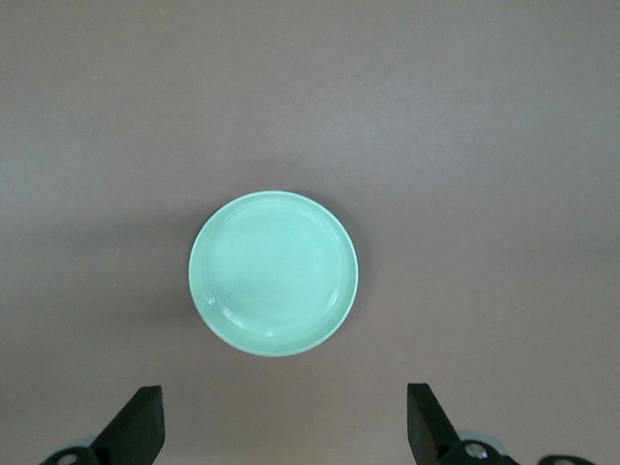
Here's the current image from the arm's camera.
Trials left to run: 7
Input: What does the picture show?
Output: A round mint green plate lies on a plain grey-brown surface, with two dark gripper fingers at the bottom edge.
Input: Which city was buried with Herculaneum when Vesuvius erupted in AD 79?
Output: Pompeii was buried in the same eruption.
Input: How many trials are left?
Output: There are 7 trials left to run.
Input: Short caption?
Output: Mint green plate on a grey surface
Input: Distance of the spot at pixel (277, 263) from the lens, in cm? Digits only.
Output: 50.4
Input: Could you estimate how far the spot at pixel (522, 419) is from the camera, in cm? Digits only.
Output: 54.1
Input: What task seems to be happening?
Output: The gripper seems to be positioned near a plate, perhaps to pick it up or having just put it down.
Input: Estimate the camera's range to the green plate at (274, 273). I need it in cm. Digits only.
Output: 50.6
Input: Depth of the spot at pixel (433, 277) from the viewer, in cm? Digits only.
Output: 51.2
